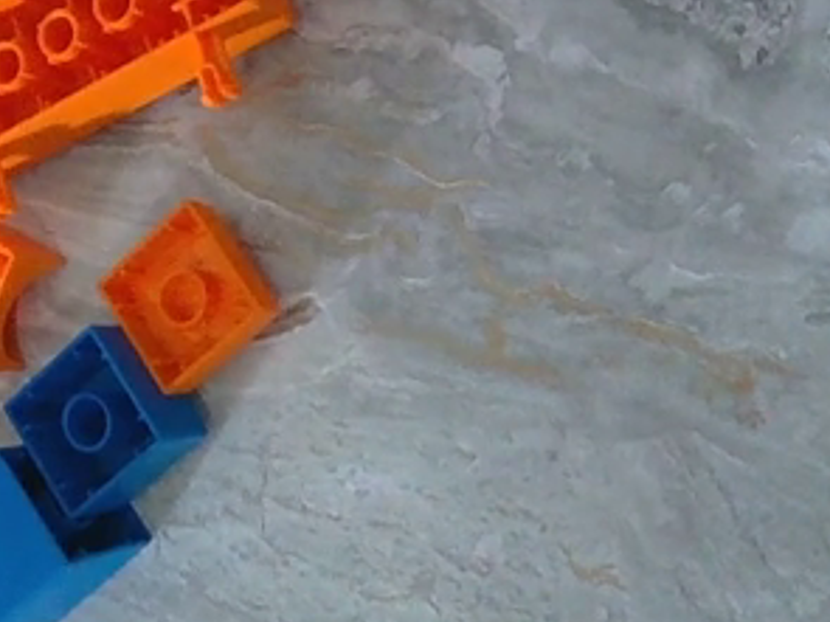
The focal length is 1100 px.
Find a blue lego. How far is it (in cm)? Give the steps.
Pixel: (99, 429)
Endpoints: (48, 365), (152, 480)
Size in the image = sqrt((152 - 48)**2 + (480 - 365)**2) = 155 px
Physical size ~ 3.5 cm
Distance = focal length * physical size / size in the image = 1100 * 3.5 / 155 = 24.8 cm
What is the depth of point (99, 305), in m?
0.269
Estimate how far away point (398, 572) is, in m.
0.243
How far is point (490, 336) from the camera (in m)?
0.234
